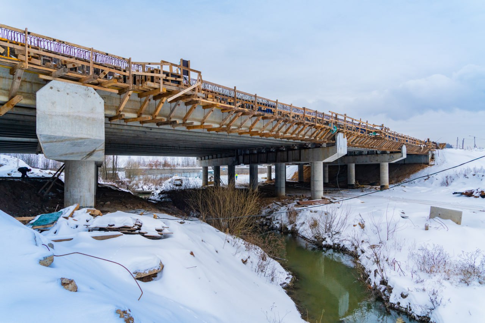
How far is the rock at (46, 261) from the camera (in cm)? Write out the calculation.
Opposite edges: (38, 263), (54, 256)
Physical size ≈ 24.9 cm
Size in the image = sqrt((54 - 38)^2 + (263 - 256)^2) = 17 px
Focal length ≈ 270 px
Distance = focal length * physical size / size in the image = 270 * 24.9 / 17 = 395.5 cm
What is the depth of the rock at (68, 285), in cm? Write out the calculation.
Opposite edges: (60, 283), (77, 286)
Physical size ≈ 23.5 cm
Size in the image = sqrt((77 - 60)^2 + (286 - 283)^2) = 17 px
Distance = focal length * physical size / size in the image = 270 * 23.5 / 17 = 373.2 cm
